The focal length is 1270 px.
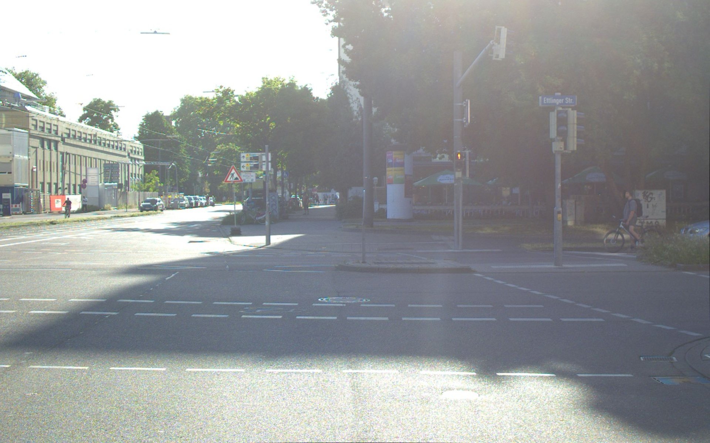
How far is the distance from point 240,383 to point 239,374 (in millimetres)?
544

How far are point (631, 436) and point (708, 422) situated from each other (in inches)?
35.7

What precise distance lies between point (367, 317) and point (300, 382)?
585cm

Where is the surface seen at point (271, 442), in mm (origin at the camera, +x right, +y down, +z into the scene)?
(-520, 1450, 8186)

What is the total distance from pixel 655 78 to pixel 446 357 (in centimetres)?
3140

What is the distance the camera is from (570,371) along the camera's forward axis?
11880 mm

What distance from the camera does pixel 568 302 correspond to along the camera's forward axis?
18742mm

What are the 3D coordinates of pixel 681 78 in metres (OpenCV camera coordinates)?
(10.97, -4.61, 42.31)

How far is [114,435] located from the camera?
834cm

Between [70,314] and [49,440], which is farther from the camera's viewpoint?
[70,314]

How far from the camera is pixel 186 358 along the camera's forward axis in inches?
484

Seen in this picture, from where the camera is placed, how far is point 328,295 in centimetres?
1989

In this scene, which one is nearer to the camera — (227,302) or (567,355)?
(567,355)

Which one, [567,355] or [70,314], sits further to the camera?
[70,314]

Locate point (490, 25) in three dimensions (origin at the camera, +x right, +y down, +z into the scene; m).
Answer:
(4.84, -6.70, 44.51)

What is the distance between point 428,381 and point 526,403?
1280 mm

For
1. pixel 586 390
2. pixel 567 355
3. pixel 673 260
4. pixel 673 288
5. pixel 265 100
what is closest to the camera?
pixel 586 390

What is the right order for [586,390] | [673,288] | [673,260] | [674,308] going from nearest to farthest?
[586,390] → [674,308] → [673,288] → [673,260]

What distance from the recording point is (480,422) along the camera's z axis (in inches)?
356

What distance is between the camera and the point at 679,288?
68.8 feet

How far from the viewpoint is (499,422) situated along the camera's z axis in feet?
30.1

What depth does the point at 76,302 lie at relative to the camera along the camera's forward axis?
18.0m

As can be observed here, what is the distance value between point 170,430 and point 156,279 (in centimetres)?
1400
